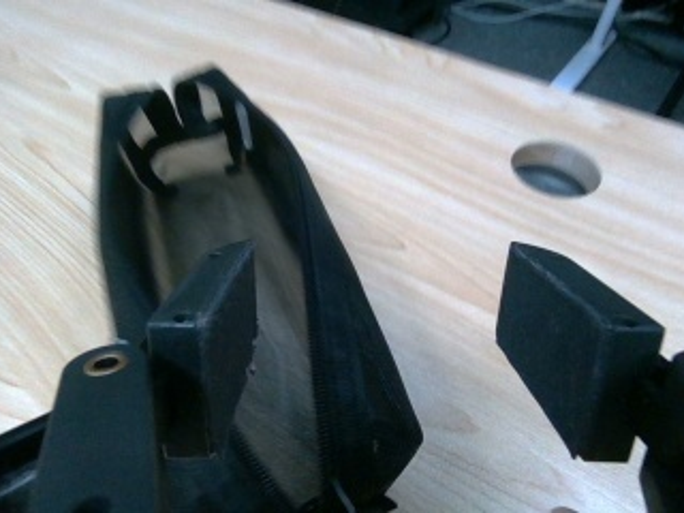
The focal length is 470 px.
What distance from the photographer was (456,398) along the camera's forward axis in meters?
0.184

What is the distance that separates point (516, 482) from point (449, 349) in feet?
0.179

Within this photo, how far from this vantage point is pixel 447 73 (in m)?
0.341

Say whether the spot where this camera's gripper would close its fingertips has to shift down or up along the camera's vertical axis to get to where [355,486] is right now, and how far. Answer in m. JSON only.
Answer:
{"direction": "down", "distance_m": 0.047}

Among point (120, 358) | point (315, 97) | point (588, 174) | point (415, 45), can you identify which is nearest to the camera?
point (120, 358)

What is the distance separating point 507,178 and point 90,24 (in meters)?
0.374

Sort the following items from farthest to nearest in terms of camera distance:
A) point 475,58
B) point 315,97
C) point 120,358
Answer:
point 475,58 → point 315,97 → point 120,358

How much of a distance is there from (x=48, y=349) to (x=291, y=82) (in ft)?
0.765

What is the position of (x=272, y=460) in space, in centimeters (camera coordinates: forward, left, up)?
(16.7, 2.5, -7.4)

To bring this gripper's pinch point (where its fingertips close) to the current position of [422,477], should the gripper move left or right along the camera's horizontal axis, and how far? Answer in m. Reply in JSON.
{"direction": "right", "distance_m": 0.022}

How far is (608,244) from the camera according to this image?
234mm

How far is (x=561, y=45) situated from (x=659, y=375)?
187.7cm

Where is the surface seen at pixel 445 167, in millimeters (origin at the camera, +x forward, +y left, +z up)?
(273, -61, 52)

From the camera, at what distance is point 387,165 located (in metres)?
0.274

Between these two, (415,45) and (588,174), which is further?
(415,45)

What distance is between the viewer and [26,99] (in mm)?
323

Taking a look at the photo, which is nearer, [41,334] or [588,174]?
[41,334]

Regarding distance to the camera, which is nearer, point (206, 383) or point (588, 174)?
point (206, 383)

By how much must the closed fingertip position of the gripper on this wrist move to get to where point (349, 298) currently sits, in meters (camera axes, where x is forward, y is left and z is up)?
(0.020, 0.004, -0.005)

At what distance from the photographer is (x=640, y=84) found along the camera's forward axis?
1469mm

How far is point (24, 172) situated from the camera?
0.272 metres

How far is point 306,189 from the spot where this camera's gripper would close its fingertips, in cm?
5.1

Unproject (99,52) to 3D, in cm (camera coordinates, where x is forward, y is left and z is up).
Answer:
(36.6, 19.4, 16.4)

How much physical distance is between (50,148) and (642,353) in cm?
32.5

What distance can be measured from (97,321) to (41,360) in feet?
0.086

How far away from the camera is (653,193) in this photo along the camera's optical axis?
0.848 ft

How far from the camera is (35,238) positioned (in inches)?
9.37
